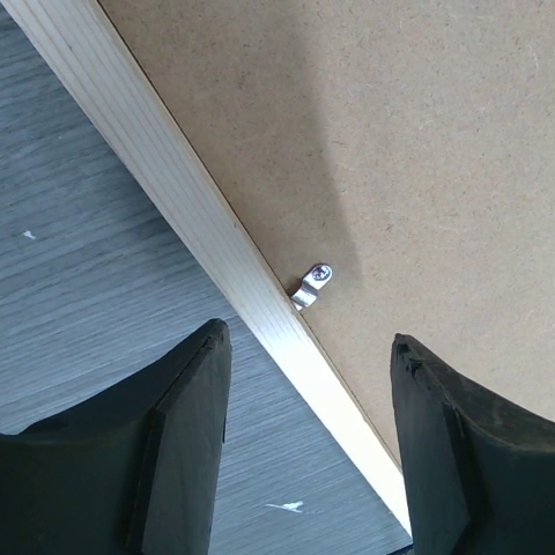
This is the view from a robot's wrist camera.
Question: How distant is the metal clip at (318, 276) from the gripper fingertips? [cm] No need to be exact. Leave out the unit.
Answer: 3

